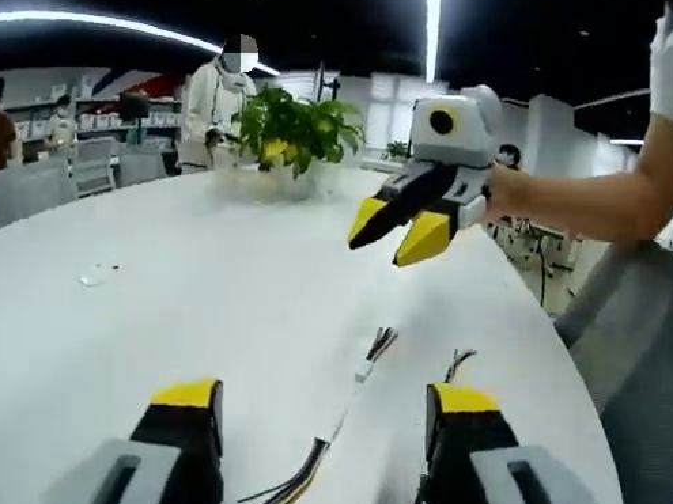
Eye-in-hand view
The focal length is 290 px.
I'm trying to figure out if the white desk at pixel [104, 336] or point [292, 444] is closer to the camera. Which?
It looks like point [292, 444] is nearer.
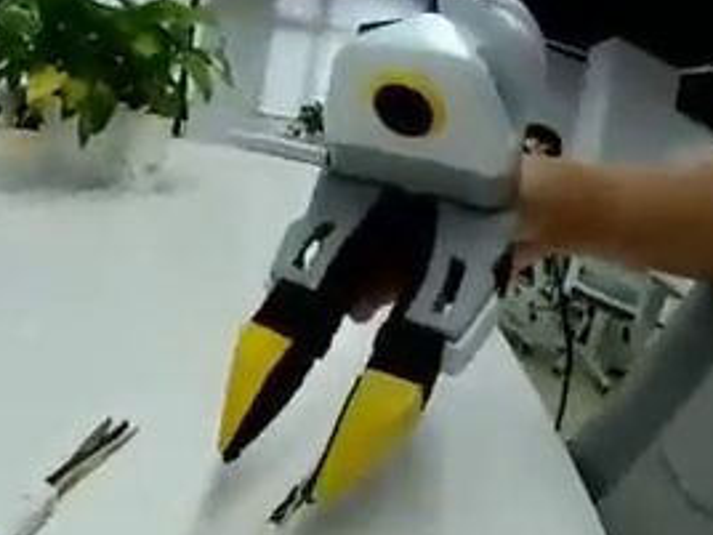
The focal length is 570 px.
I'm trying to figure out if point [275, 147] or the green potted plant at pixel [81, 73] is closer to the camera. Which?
It looks like the green potted plant at pixel [81, 73] is nearer.
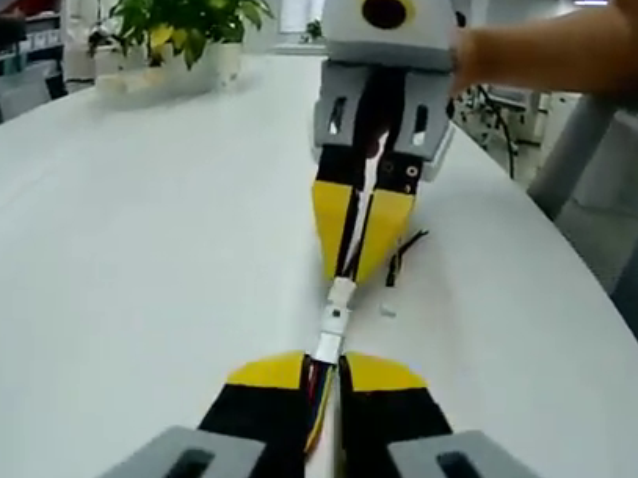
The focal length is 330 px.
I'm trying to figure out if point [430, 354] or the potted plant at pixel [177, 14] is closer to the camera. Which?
It looks like point [430, 354] is nearer.
